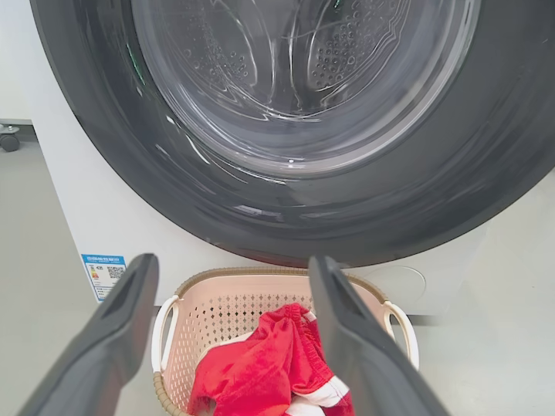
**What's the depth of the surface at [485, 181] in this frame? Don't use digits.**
thirty-two centimetres

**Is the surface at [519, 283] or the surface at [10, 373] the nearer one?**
the surface at [10, 373]

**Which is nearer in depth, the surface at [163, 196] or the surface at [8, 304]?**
the surface at [163, 196]

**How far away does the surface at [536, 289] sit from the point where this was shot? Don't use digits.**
seventy-three centimetres

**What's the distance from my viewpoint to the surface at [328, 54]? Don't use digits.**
forty-one centimetres

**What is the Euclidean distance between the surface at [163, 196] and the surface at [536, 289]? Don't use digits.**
sixty-nine centimetres

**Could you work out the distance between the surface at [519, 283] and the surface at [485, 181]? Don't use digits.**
fifty-three centimetres

